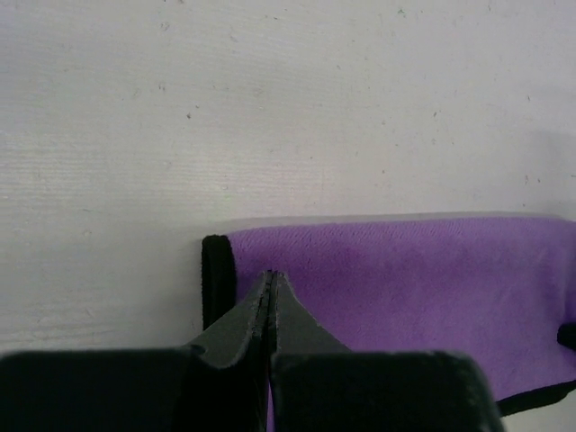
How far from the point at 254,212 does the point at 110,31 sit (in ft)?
0.358

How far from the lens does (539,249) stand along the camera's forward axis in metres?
0.245

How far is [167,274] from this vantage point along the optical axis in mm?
168

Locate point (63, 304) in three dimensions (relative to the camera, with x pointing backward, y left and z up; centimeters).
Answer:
(-15.1, 10.1, -3.7)

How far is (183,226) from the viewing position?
0.172 meters

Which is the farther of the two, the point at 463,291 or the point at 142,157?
the point at 463,291

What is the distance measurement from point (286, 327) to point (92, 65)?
0.494ft

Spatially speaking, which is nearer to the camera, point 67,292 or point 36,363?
point 36,363

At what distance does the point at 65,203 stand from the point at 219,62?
10.1cm

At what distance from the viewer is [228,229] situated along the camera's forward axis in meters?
0.181

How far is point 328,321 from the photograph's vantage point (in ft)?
0.619

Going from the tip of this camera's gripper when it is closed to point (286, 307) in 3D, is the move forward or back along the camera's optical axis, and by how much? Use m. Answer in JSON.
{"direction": "back", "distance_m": 0.046}

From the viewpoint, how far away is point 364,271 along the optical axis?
0.627 feet

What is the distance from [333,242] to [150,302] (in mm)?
94

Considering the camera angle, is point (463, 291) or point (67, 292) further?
point (463, 291)

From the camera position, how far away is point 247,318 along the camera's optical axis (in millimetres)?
94

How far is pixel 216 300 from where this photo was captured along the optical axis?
154 millimetres

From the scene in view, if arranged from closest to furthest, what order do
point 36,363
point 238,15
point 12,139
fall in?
point 36,363, point 12,139, point 238,15

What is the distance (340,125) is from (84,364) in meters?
0.195

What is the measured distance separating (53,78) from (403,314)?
0.215 metres

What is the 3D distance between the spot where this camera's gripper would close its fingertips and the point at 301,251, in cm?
3.1

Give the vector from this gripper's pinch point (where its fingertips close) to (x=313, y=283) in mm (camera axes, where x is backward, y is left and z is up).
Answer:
(-33, -18, -9)

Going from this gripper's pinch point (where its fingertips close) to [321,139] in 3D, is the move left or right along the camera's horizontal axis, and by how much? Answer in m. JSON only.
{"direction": "right", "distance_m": 0.024}

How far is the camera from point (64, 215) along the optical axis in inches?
6.01

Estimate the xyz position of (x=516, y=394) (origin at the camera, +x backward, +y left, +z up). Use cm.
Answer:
(-25.2, -16.2, -12.8)

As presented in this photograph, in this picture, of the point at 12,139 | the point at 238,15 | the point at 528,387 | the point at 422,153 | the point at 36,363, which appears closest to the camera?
the point at 36,363

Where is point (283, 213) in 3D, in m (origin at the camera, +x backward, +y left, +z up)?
(-0.192, 0.006, 0.003)
